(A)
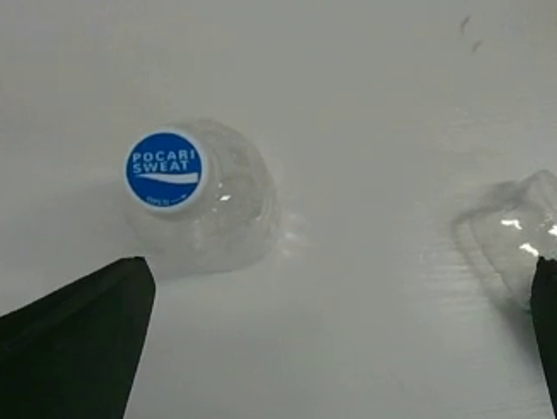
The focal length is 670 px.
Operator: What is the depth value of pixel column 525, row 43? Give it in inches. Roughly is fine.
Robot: Roughly 17 inches.
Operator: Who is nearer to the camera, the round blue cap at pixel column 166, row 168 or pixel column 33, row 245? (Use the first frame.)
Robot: The round blue cap at pixel column 166, row 168.
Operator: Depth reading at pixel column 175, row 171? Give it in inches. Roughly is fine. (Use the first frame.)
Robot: Roughly 8 inches.
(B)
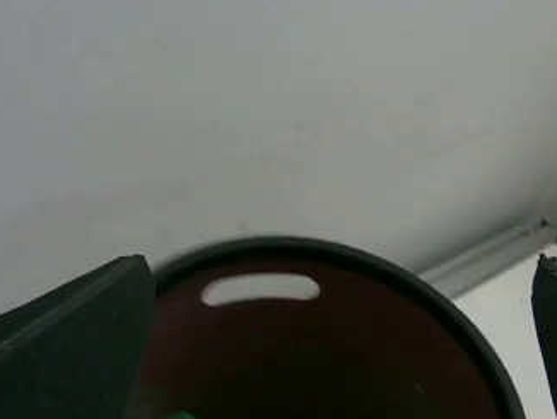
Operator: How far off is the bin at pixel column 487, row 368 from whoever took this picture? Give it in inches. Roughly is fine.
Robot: Roughly 12 inches.
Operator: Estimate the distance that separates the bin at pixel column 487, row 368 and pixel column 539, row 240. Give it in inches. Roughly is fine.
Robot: Roughly 21 inches.
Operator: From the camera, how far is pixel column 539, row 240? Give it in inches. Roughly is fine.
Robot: Roughly 32 inches.
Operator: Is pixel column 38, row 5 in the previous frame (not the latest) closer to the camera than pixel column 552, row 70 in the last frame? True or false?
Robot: True.
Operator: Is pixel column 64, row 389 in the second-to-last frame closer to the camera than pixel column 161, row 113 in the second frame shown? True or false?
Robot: True.
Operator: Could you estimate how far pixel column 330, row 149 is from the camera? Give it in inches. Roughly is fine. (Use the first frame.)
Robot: Roughly 17 inches.
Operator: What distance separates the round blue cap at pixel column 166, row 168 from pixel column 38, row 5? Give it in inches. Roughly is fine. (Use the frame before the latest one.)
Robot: Roughly 12 inches.
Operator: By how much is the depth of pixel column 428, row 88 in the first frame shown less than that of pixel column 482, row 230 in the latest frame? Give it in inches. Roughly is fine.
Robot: 14 inches.
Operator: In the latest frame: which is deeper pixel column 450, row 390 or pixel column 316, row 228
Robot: Pixel column 316, row 228.
